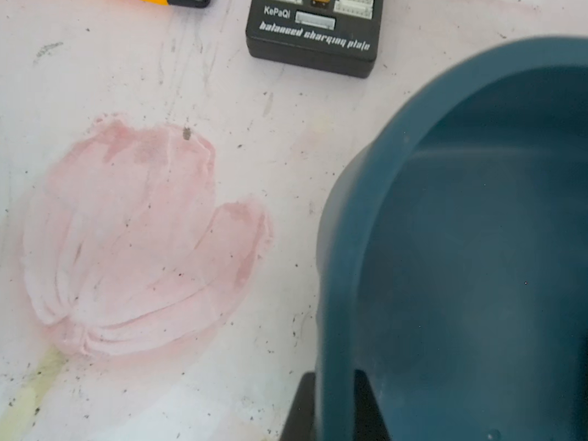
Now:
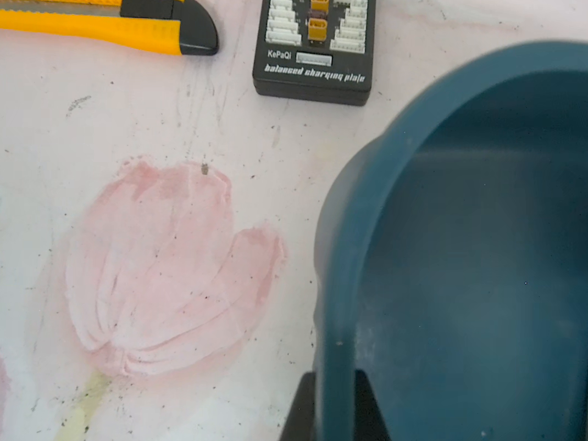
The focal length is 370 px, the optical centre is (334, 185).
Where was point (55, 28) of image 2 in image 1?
out of view
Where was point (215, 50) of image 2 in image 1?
[206, 2]
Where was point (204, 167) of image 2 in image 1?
[186, 131]
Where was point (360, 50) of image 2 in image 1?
[367, 15]
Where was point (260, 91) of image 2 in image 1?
[253, 52]
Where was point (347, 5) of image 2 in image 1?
out of view
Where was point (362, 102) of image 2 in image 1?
[365, 74]
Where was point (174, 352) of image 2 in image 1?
[140, 332]
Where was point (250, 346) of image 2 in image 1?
[225, 331]
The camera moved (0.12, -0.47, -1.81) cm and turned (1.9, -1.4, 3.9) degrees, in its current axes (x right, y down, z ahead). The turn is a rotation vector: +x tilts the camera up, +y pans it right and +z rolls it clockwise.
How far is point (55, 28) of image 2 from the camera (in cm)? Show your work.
In image 1: out of view, so can't triangulate
Estimated depth ≈ 21.5 cm
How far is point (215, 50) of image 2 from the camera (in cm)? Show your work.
In image 1: (206, 2)
Lens distortion: small, but non-square pixels can throw off triangulation
Estimated depth ≈ 21.8 cm
